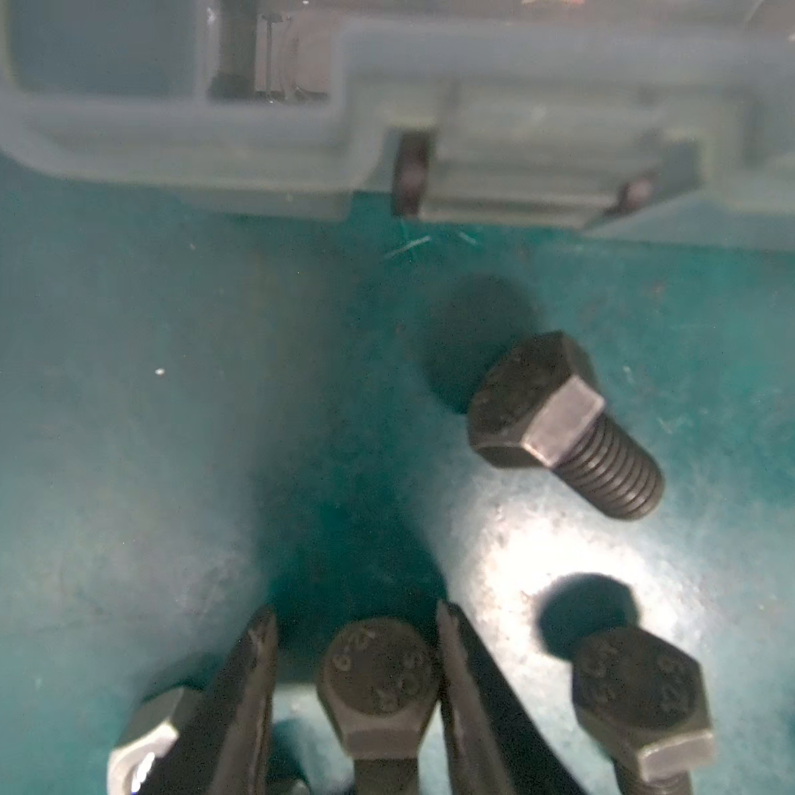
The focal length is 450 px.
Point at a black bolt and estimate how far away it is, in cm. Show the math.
Pixel: (379, 682)
Edge pixels: (322, 706), (434, 706)
Size in pixels = 434 - 322 = 112 px
True size ≈ 2.2 cm
Distance from the camera = focal length * true size / size in pixels = 450 * 2.2 / 112 = 8.8 cm
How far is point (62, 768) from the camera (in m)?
0.105
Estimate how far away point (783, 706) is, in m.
0.097
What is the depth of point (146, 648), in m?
0.099
